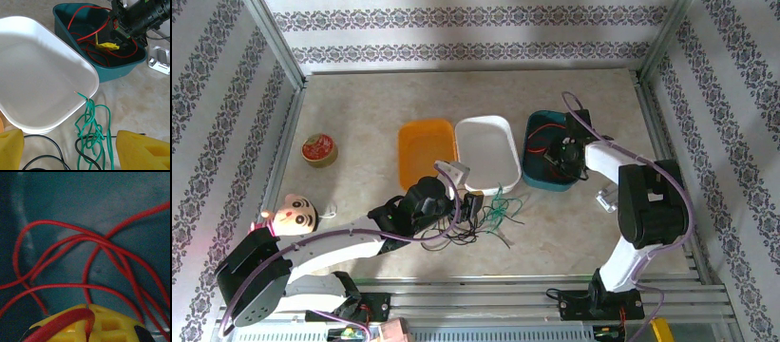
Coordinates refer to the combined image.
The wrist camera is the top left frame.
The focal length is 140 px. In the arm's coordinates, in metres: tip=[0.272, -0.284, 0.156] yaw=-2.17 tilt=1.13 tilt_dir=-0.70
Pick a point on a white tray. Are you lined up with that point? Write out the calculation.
White tray: pixel (11, 63)
Where the gripper would land if lowered straight down: (48, 167)
Error right in the image ≈ -0.099 m
Error up in the image ≈ 0.189 m
Image right, in the arm's axes = (cos(yaw), sin(yaw)) = (cos(-2.17), sin(-2.17)) = (-0.564, -0.826)
Image up, in the arm's axes = (-sin(yaw), cos(yaw)) = (0.826, -0.564)
Move = error right × image right + error up × image up = -0.099 × (-0.564, -0.826) + 0.189 × (0.826, -0.564) = (0.212, -0.025) m
Goal = tip + move = (0.272, -0.284) + (0.212, -0.025) = (0.484, -0.309) m
Length of the move = √(0.212² + (-0.025)²) = 0.213 m
Lined up (within 0.02 m)? 0.213 ≥ 0.02, so no
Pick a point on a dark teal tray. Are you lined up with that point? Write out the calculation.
Dark teal tray: pixel (117, 70)
Where the gripper would land if lowered straight down: (48, 167)
Error right in the image ≈ 0.112 m
Error up in the image ≈ 0.161 m
Image right, in the arm's axes = (cos(yaw), sin(yaw)) = (cos(-2.17), sin(-2.17)) = (-0.564, -0.826)
Image up, in the arm's axes = (-sin(yaw), cos(yaw)) = (0.826, -0.564)
Move = error right × image right + error up × image up = 0.112 × (-0.564, -0.826) + 0.161 × (0.826, -0.564) = (0.070, -0.183) m
Goal = tip + move = (0.272, -0.284) + (0.070, -0.183) = (0.342, -0.467) m
Length of the move = √(0.070² + (-0.183)²) = 0.196 m
Lined up (within 0.02 m)? 0.196 ≥ 0.02, so no
